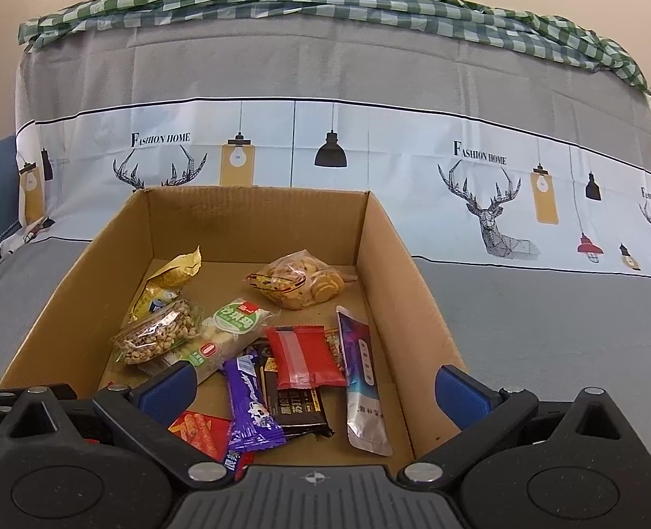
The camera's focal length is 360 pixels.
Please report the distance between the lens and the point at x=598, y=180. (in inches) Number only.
27.0
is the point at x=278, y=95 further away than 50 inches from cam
no
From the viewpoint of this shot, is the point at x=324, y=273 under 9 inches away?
no
